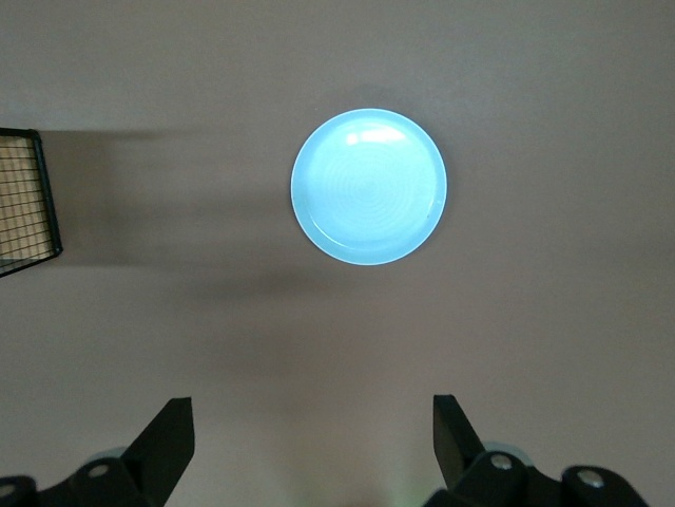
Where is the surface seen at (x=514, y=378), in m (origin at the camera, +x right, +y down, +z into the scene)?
(0.240, 0.170, 0.559)

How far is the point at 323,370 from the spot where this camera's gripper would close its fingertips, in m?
0.416

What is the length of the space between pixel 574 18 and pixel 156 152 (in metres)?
0.504

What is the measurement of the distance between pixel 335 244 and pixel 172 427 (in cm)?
39.4

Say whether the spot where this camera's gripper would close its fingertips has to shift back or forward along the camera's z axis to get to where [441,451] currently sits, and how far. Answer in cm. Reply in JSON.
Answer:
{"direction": "back", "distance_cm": 2.8}

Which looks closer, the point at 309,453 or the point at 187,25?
the point at 187,25

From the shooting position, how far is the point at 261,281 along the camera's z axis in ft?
1.765

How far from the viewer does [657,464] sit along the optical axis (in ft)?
1.918

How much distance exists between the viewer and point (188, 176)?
0.506 m

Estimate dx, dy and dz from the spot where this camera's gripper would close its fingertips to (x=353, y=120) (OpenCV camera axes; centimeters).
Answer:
(2.7, -21.7, 31.3)

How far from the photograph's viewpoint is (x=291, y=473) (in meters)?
0.615

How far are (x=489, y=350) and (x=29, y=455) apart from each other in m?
0.710

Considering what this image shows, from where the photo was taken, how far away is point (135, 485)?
0.104 m

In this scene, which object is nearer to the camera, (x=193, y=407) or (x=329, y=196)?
(x=329, y=196)

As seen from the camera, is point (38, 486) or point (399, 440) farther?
point (38, 486)

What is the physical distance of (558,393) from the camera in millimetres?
562

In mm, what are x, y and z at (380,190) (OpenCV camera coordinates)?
(49, -79, 499)

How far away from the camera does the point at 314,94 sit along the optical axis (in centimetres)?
47.6

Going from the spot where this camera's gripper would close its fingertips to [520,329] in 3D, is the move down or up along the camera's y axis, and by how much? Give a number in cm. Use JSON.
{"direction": "down", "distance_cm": 3.8}

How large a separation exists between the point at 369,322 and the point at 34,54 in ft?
1.705

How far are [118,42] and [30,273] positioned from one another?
32.5 centimetres

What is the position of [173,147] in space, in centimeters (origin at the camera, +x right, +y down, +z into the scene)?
(-20.4, -13.2, 49.7)

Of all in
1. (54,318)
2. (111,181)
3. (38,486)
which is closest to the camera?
(111,181)

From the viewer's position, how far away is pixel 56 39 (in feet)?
1.544

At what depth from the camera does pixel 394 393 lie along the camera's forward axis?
1.877 ft

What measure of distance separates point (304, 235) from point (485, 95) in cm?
27.1

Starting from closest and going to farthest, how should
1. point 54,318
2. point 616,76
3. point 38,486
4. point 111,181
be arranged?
point 616,76 → point 111,181 → point 54,318 → point 38,486
